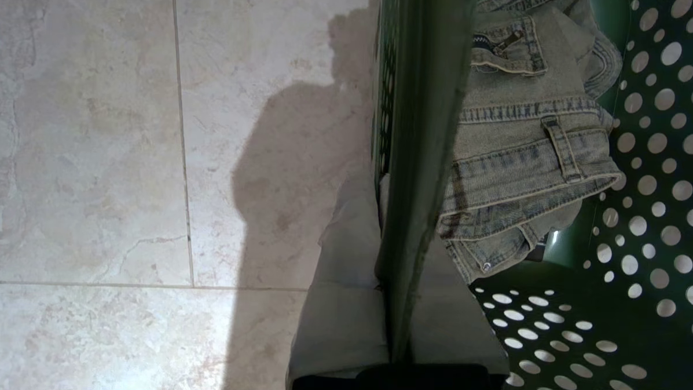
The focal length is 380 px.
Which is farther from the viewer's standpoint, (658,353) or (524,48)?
(524,48)

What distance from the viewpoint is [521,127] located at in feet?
1.005

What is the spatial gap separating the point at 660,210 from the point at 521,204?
0.348 ft

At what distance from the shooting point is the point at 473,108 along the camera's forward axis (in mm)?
306

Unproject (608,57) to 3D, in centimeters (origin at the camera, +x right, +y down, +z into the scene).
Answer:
(23.6, -12.4, 34.2)

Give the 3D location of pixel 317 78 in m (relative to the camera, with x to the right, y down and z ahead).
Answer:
(-0.033, -0.130, 0.422)

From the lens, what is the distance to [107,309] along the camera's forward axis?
0.475 meters

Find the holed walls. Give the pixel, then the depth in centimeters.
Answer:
(643, 219), 31.1 centimeters

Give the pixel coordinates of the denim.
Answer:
[527,145]

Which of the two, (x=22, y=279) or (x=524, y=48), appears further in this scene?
(x=22, y=279)

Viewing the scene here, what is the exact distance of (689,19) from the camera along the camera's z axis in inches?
11.40

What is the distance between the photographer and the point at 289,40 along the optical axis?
419 millimetres

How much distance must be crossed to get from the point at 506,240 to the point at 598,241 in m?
0.108

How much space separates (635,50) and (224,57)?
15.97 inches

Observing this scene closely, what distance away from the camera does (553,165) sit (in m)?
0.304

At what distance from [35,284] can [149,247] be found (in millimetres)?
167

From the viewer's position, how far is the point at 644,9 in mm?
330

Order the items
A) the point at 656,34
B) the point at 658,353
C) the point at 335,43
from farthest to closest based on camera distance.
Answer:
the point at 335,43 > the point at 656,34 > the point at 658,353

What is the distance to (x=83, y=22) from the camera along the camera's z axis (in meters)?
0.428
